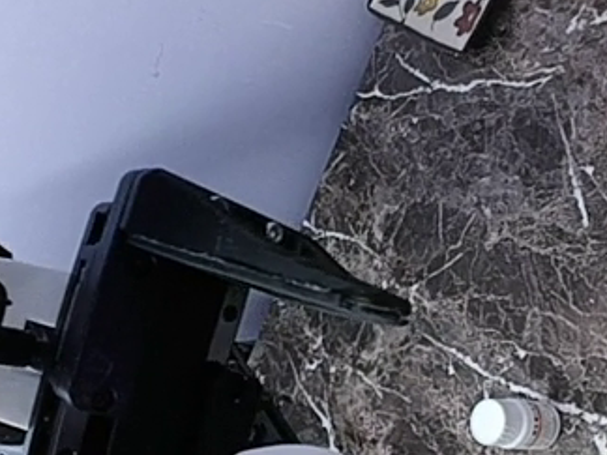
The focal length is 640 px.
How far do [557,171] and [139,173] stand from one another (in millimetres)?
360

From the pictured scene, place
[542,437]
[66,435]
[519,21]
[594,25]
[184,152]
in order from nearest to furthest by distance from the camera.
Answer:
1. [66,435]
2. [542,437]
3. [594,25]
4. [519,21]
5. [184,152]

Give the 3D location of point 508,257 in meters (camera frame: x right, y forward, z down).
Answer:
(0.155, 0.469, 0.021)

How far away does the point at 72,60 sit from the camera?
0.64 m

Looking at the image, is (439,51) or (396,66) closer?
(439,51)

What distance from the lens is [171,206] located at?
0.551 ft

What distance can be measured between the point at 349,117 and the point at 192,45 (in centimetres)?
19.3

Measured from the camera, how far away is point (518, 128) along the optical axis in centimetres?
49.4

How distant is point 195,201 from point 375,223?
47.5 cm

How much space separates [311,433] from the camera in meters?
0.63

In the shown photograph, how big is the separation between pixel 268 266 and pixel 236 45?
599mm

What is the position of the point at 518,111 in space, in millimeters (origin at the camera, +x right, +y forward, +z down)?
(173, 497, -96)

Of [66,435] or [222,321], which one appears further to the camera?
[222,321]

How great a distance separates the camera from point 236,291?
8.16 inches

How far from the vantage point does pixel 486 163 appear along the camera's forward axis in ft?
1.69

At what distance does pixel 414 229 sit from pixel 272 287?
44.1 centimetres

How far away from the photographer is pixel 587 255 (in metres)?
0.41

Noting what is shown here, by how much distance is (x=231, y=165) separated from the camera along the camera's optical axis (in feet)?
2.45

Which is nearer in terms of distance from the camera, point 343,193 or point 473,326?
point 473,326

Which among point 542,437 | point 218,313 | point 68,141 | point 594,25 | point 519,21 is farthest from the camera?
point 68,141

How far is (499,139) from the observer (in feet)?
1.67

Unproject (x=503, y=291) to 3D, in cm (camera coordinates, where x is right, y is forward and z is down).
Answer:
(15.0, 46.6, 4.6)

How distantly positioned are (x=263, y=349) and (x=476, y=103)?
38.9 centimetres
